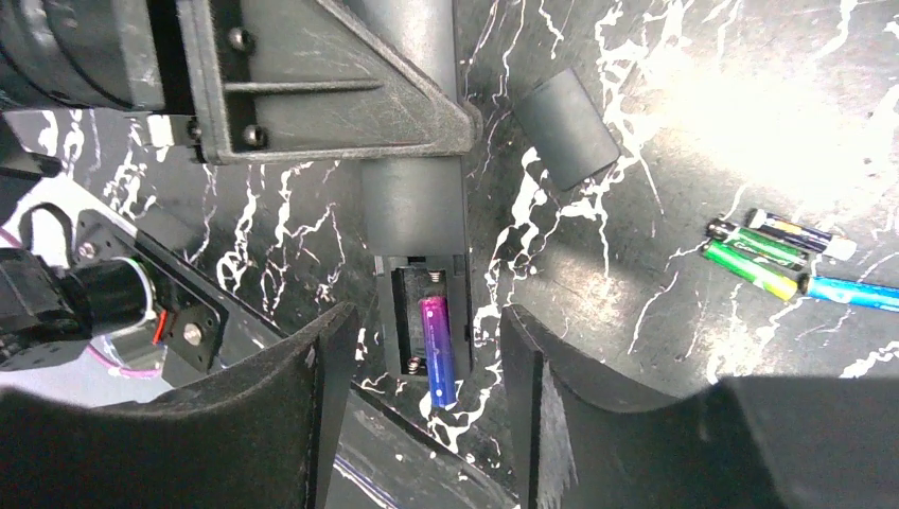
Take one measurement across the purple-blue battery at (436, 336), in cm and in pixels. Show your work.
True span ≈ 4.2 cm
Endpoints: (432, 297), (445, 406)
Span in pixels = √((445 - 432)² + (406 - 297)²) = 110 px
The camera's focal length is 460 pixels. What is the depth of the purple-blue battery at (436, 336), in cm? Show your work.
Depth = focal length · true span / span in pixels = 460 · 4.2 / 110 = 17.6 cm
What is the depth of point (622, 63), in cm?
23.6
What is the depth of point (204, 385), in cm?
8.2
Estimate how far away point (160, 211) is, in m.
0.400
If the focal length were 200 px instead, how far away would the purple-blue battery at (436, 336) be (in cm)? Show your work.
Depth = focal length · true span / span in pixels = 200 · 4.2 / 110 = 7.6 cm
